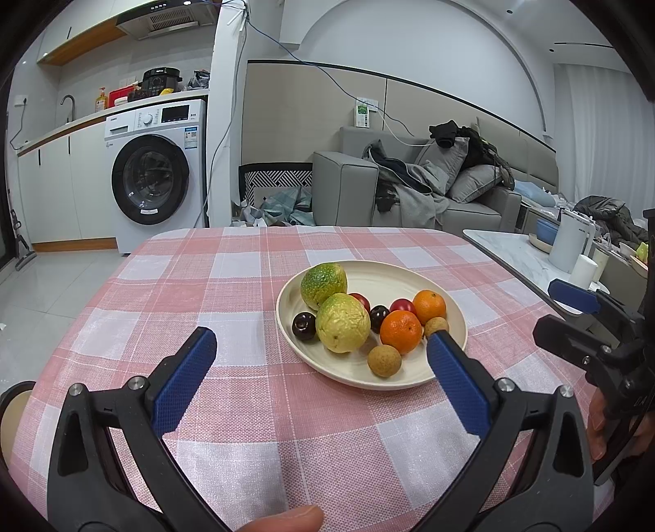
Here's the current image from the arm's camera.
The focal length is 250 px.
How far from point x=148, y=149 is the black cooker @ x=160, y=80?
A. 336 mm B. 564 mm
B
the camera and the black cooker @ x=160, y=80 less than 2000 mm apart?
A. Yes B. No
A
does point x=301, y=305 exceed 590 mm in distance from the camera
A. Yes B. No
B
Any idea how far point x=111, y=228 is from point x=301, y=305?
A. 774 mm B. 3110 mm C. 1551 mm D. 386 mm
C
